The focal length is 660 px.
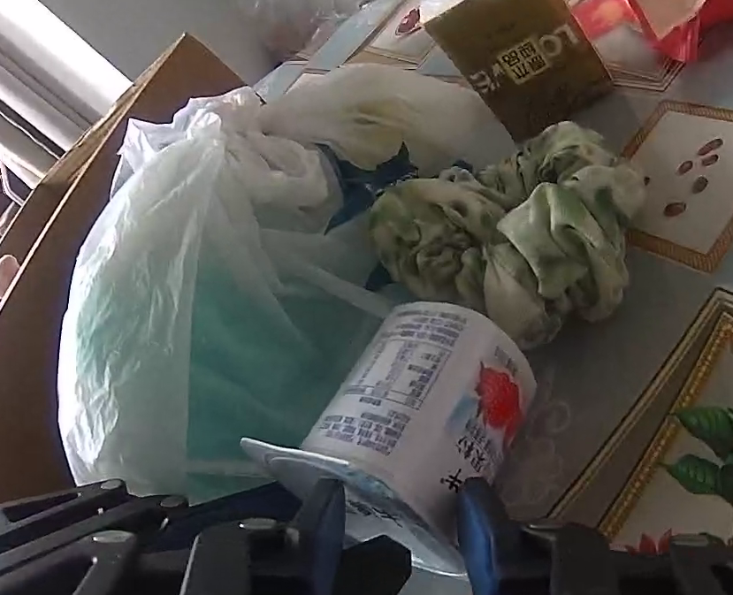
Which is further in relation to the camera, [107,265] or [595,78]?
[595,78]

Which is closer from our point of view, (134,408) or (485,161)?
(134,408)

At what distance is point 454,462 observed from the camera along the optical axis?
6.33 inches

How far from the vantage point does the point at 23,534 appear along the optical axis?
17.4 centimetres

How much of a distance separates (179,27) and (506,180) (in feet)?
5.912

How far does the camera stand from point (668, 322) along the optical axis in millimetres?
180

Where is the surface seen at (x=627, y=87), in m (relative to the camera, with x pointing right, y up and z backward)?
(0.110, 0.091, -0.259)

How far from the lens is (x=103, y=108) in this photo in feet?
5.455

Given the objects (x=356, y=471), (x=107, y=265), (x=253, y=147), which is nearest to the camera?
(x=356, y=471)

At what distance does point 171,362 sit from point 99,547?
0.117 meters

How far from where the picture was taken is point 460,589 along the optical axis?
0.571 ft

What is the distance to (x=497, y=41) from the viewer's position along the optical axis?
0.249 m

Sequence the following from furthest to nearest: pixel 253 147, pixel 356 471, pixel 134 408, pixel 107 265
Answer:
pixel 253 147 → pixel 107 265 → pixel 134 408 → pixel 356 471

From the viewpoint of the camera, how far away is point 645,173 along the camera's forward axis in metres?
0.222

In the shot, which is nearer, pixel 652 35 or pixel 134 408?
pixel 134 408

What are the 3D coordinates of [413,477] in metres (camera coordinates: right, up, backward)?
(0.011, -0.043, -0.154)

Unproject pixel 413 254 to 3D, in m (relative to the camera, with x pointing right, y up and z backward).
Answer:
(0.015, 0.014, -0.209)

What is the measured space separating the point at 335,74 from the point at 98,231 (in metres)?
0.126

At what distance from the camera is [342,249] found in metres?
0.220

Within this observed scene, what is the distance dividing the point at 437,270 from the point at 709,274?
84 mm

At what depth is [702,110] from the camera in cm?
21.8

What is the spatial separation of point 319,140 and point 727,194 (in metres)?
0.154

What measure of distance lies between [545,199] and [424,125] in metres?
0.089
